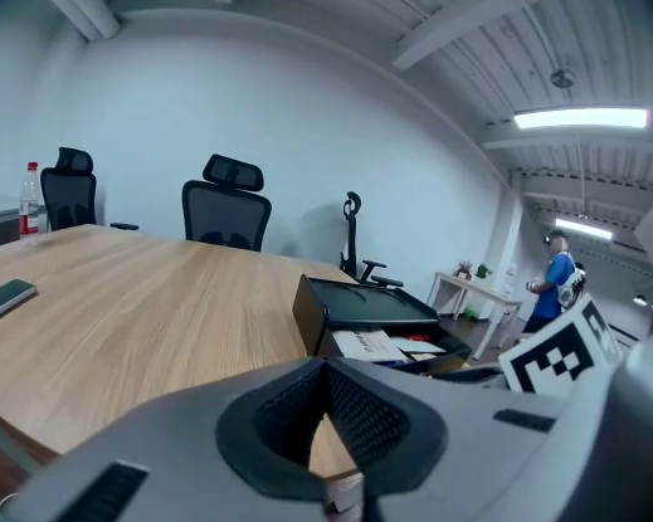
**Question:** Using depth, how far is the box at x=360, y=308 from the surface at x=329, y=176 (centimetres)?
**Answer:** approx. 155.3 cm

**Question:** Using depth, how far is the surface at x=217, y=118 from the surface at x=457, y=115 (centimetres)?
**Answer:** approx. 265.8 cm

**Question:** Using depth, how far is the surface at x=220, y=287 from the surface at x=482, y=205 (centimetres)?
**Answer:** approx. 344.9 cm

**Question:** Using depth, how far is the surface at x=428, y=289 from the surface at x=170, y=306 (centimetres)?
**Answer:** approx. 272.7 cm

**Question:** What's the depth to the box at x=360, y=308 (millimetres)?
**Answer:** approx. 296 mm

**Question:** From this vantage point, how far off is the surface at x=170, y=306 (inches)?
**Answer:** approx. 10.6 in

